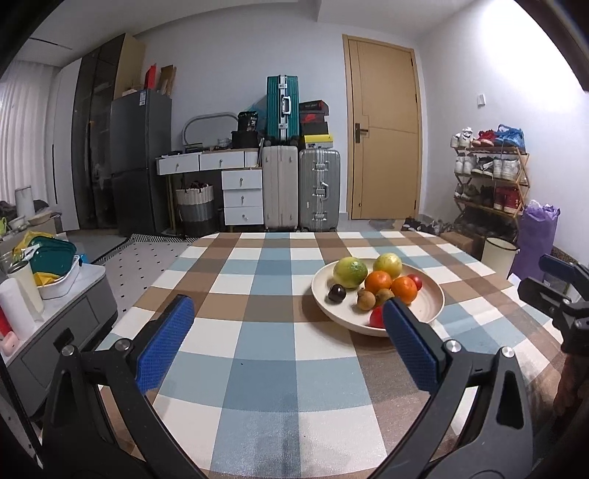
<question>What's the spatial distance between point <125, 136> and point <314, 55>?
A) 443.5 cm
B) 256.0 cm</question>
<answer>B</answer>
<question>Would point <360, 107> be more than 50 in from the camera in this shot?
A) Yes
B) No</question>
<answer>A</answer>
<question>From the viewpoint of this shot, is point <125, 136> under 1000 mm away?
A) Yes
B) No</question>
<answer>B</answer>
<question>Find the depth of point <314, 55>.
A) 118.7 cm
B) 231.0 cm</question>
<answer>B</answer>
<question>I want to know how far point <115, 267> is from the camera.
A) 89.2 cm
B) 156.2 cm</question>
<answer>B</answer>
